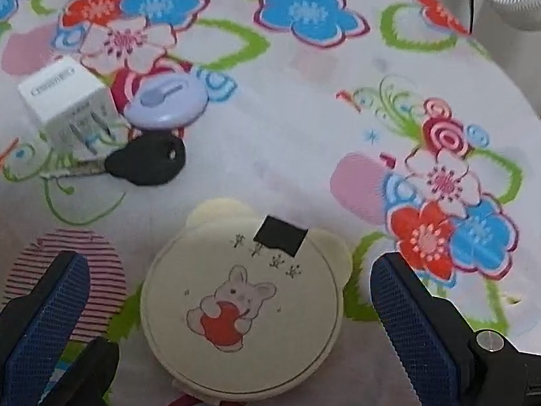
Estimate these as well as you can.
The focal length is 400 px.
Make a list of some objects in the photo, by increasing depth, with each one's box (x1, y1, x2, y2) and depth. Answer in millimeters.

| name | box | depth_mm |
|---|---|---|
| round cream bear case | [140, 200, 351, 401] | 135 |
| black square | [253, 215, 307, 257] | 153 |
| small white box | [18, 57, 122, 158] | 186 |
| black car key | [52, 131, 186, 186] | 186 |
| purple computer mouse | [123, 73, 208, 131] | 204 |

